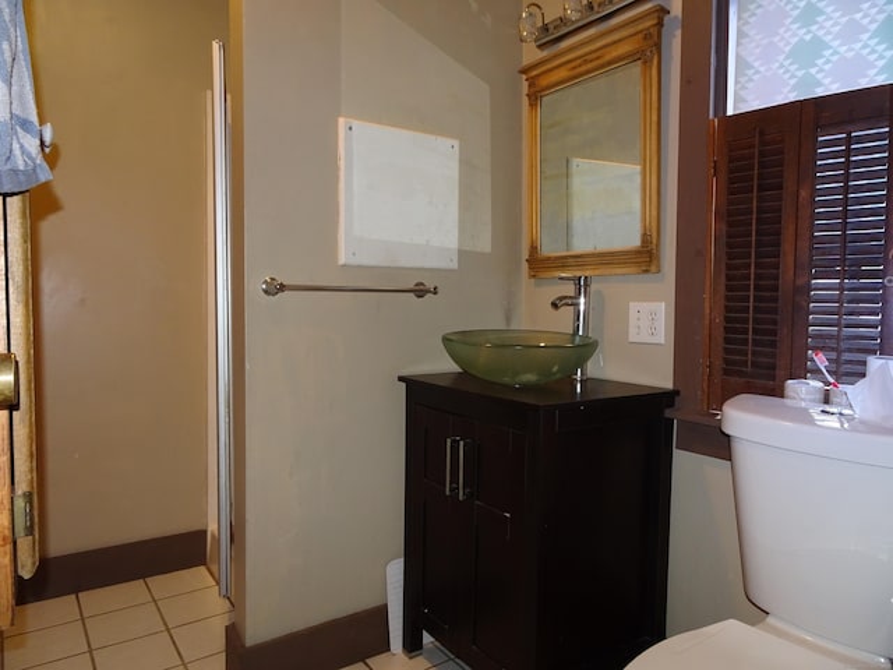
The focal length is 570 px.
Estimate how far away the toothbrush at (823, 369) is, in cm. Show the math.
Opposite edges: (815, 350), (836, 388)
Real size parallel to the image plane ≈ 9.2 cm
Size in the image = √((836 - 815)² + (388 - 350)²) = 43 px
Distance = focal length × real size / size in the image = 570 × 9.2 / 43 = 122.0 cm
